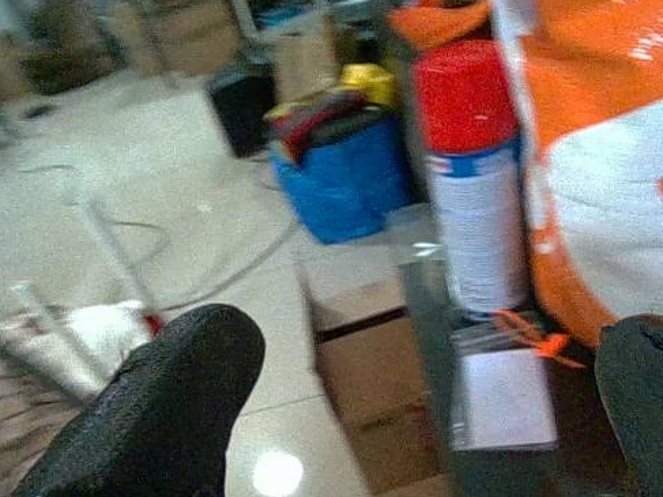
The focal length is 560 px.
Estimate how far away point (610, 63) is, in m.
0.245
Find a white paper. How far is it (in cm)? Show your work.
Location: (508, 401)
Opposite edges: (468, 400), (549, 398)
Span in pixels = sqrt((549 - 468)**2 + (400 - 398)**2) = 81 px
Actual span ~ 5.6 cm
Distance from the camera = focal length * actual span / span in pixels = 560 * 5.6 / 81 = 38.7 cm
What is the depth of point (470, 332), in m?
0.451
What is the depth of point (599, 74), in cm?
25.3
